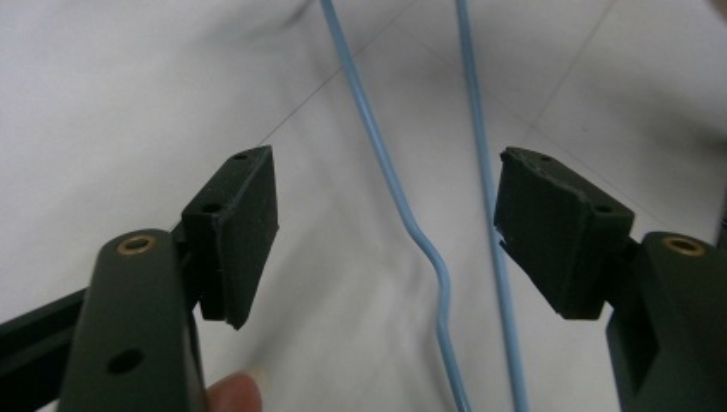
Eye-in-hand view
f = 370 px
1. what is distance between the point at x=362, y=376 and the point at x=691, y=213
Use centimeters. Roughly is fine. Just the number.
19
2. Please compare the point at x=175, y=284 and the point at x=520, y=83 and say which is nearer to the camera.
point at x=175, y=284
3. What distance is the point at x=292, y=170 from the camera at? Use centimeters. Roughly is fine. Just the number.
15
4. How far does the point at x=362, y=376 lie from the point of view of this shot? Use centimeters. Roughly is fine. Just the number.
13
5. How do the point at x=691, y=213 and the point at x=422, y=203 compare, which is closer to the camera?
point at x=422, y=203
6. How far back from the lens is the point at x=384, y=253? Use centimeters. Roughly is fine. Just the number.
15
